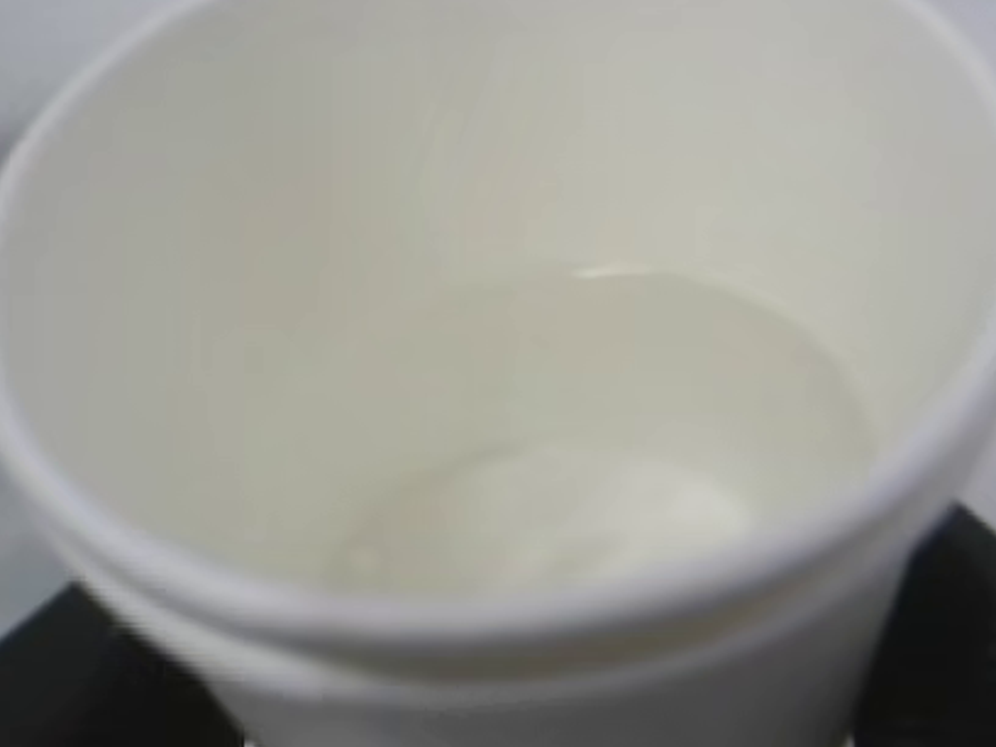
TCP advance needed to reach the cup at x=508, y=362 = 1.6 centimetres.
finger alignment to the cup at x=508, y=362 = Left 0.4 centimetres, up 1.2 centimetres.
